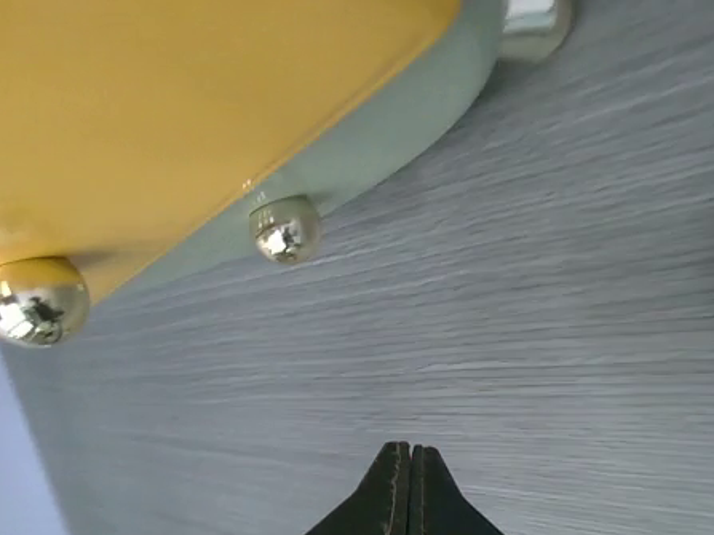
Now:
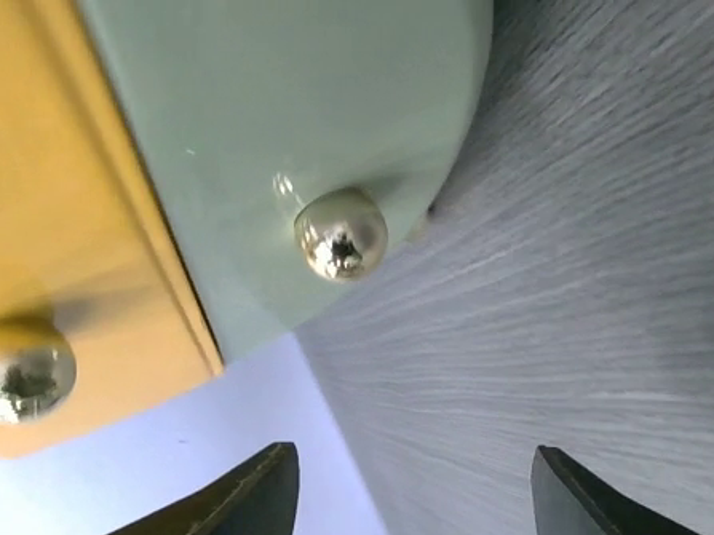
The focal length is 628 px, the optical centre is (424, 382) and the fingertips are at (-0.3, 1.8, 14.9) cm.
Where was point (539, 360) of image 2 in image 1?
[379, 341]
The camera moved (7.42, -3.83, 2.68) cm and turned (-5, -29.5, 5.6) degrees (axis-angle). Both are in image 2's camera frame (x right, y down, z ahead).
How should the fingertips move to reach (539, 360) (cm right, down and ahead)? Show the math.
In image 1: (379, 341)
Lens distortion: small
Corrected for the turn = (379, 341) rotated by (5, 29.5, -5.6) degrees = (716, 265)
Parallax in x = 716 − 539 = 177 px
Pixels from centre = 716 − 424 = 292 px
Depth = (focal length × move right − pixels from centre × move ahead) / parallax = (628 × 7.42 − 292 × 2.68) / 177 = (4659.76 − 782.56) / 177 = 3877.2 / 177 = 21.9 cm
Right of the camera = (x − centre x) × depth / focal length = (539 − 424) × 21.9 / 628 = 4.0 cm
Down from the camera = (y − centre y) × depth / focal length = (360 − 382) × 21.9 / 628 = -0.8 cm
From the fingertips = (right, down, depth) − fingertips = (4.0, -0.8, 21.9) − (-0.3, 1.8, 14.9) = (4.3, -2.6, 7.0) cm
Would closing now pinch that exact spot? no
